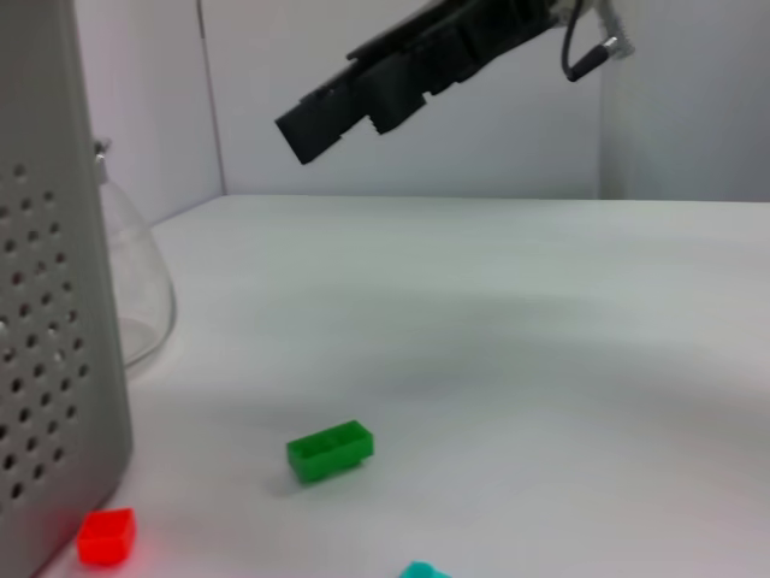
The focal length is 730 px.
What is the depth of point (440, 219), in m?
0.649
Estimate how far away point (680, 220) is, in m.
0.596
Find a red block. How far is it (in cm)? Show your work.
Pixel: (107, 537)
Endpoints: (77, 537), (135, 537)
Size in the image = 135 - 77 = 58 px
Physical size: about 1.9 cm
Distance from the camera = focal length * physical size / size in the image = 730 * 1.9 / 58 = 23.9 cm
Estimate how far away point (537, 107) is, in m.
0.707
